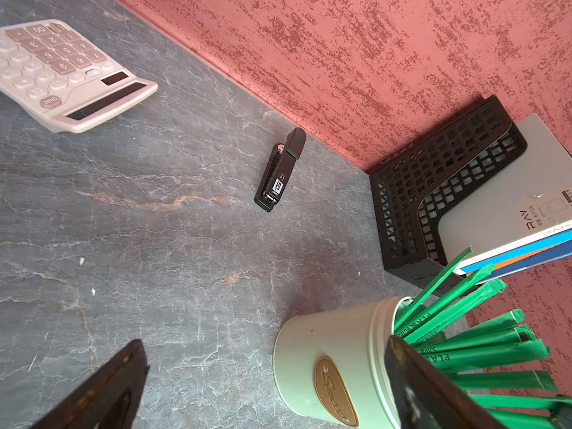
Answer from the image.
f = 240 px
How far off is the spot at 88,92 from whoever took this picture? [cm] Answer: ~23.9 cm
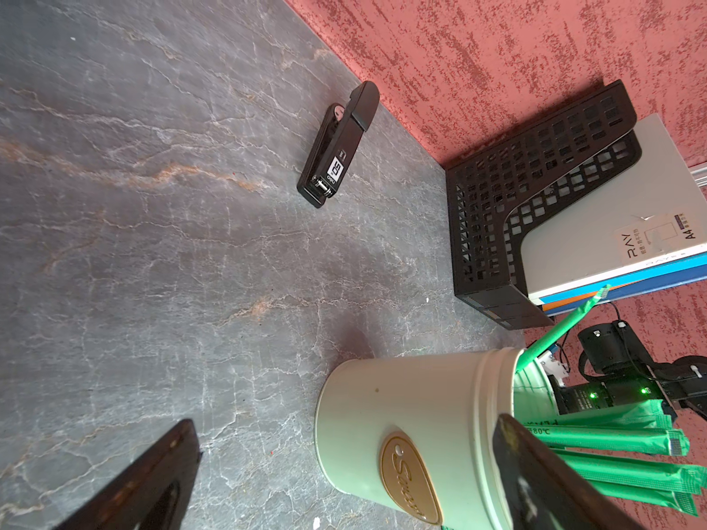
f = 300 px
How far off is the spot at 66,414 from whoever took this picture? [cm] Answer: ~14.5 cm
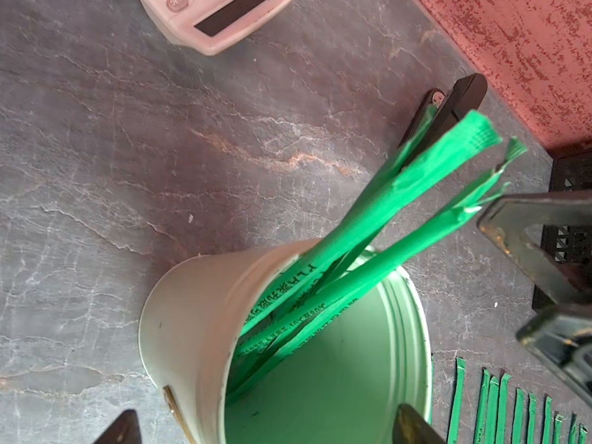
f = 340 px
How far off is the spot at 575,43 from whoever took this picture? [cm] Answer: ~48.0 cm
